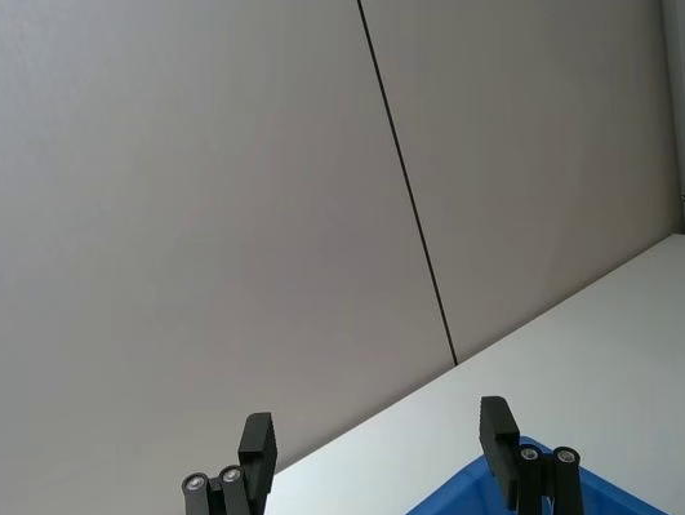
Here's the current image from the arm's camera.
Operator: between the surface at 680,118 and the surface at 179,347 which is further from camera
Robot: the surface at 680,118
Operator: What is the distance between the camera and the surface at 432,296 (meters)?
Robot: around 0.588 m
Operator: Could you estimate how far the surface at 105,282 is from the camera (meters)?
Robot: around 0.437 m
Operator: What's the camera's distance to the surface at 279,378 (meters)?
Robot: around 0.522 m
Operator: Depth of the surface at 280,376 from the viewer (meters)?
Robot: around 0.522 m
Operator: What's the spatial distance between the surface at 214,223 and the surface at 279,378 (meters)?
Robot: around 0.171 m
